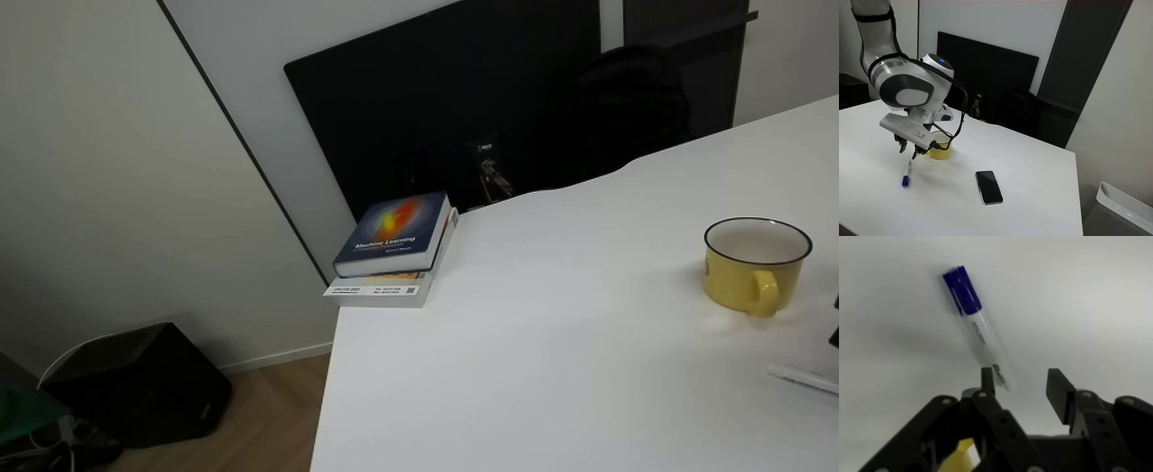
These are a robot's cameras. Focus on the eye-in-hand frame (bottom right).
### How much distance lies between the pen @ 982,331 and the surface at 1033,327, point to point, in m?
I get 0.054 metres.

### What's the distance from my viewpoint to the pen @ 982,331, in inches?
Maybe 9.0 inches.

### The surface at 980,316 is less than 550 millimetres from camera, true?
Yes.

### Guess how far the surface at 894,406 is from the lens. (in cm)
Approximately 22.4 centimetres.

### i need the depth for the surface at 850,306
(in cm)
Somewhere near 18.1 centimetres.

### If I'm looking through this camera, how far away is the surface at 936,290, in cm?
Approximately 20.0 centimetres.

